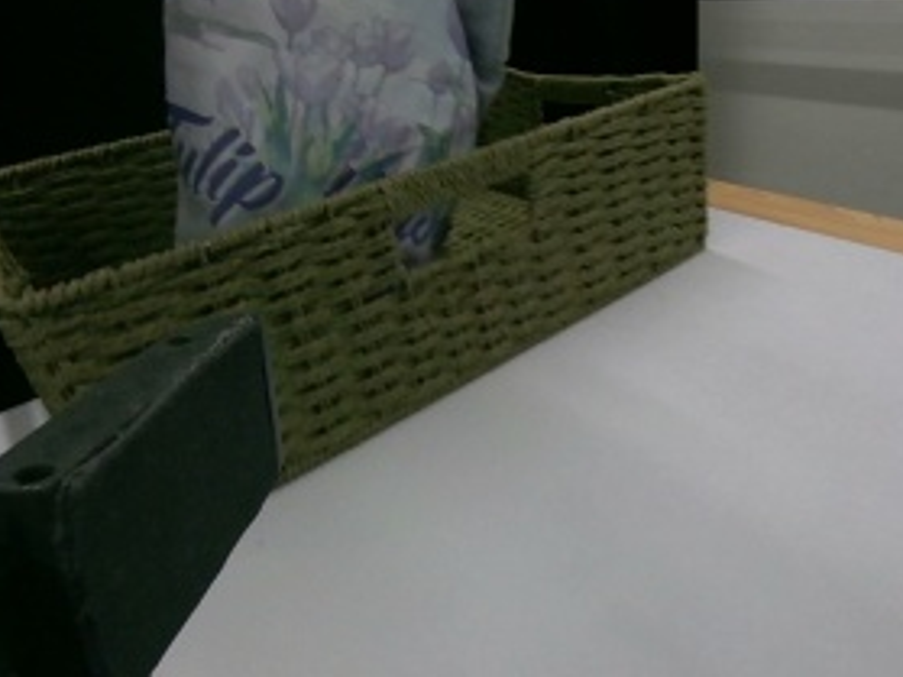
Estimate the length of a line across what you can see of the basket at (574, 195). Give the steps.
True size ≈ 37.7 cm
Edge pixels: (7, 344), (704, 219)
Apparent size = √((704 − 7)² + (344 − 219)²) = 708 px
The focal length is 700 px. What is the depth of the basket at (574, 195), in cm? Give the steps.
Depth = focal length × true size / apparent size = 700 × 37.7 / 708 = 37.3 cm
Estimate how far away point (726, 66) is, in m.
1.69
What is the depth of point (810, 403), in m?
0.33
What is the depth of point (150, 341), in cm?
26.9
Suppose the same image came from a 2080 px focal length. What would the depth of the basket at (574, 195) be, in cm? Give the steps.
Depth = focal length × true size / apparent size = 2080 × 37.7 / 708 = 110.8 cm
